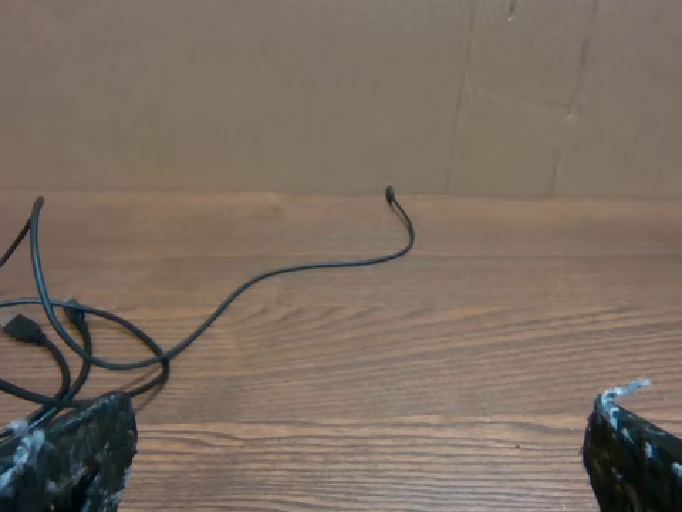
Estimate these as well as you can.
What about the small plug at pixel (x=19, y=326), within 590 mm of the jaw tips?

Yep.

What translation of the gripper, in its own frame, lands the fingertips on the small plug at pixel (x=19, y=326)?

269 mm to the left, 131 mm down and 223 mm forward.

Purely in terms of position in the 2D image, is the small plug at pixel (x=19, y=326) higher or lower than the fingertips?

Higher.

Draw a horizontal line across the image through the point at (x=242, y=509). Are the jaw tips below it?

Nope.

